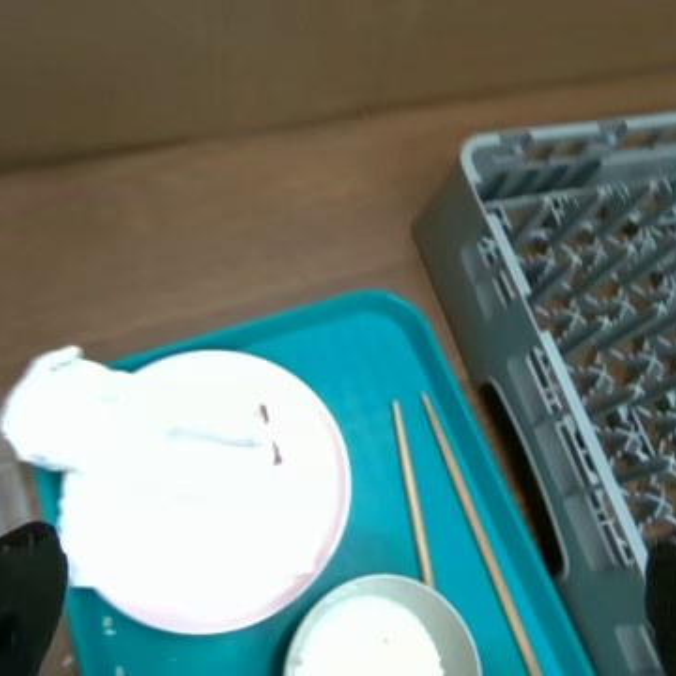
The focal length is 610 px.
**Give the along-axis distance from the fingertip plane to the pink plate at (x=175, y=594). [cm]**
approximately 20.9 centimetres

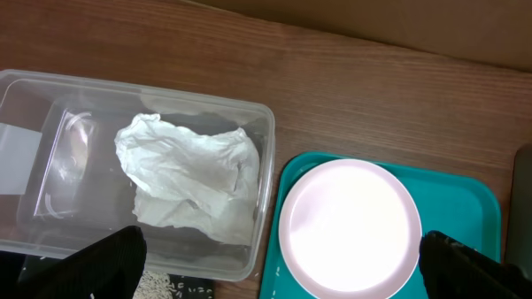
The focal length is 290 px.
**Give the along-axis distance from the fingertip plane to the pink plate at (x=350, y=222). [cm]**
approximately 23.4 centimetres

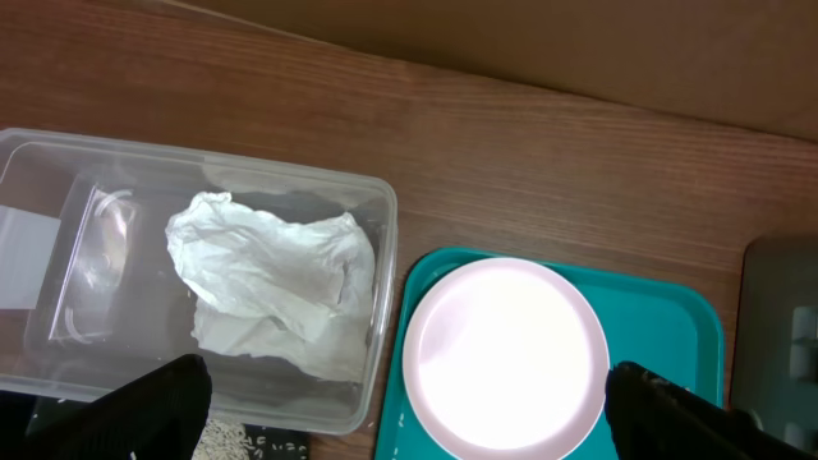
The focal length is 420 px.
**Give the along-axis distance from the fingertip plane to the pink plate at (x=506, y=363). [cm]**
approximately 22.6 centimetres

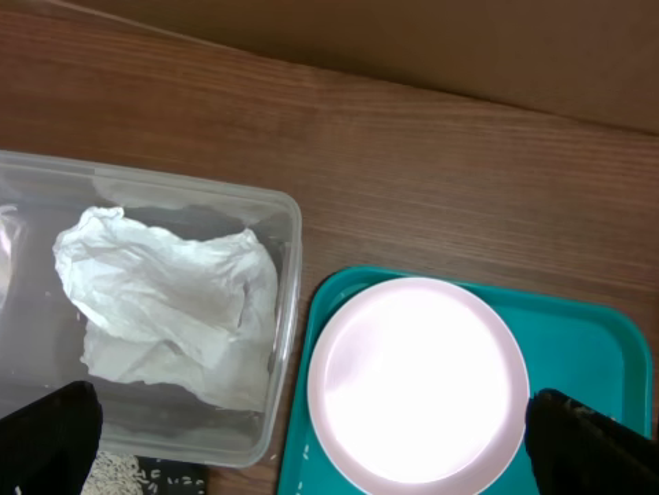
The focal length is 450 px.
**Give the along-axis distance from the fingertip plane to the pink plate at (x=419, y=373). [cm]**
approximately 23.6 centimetres

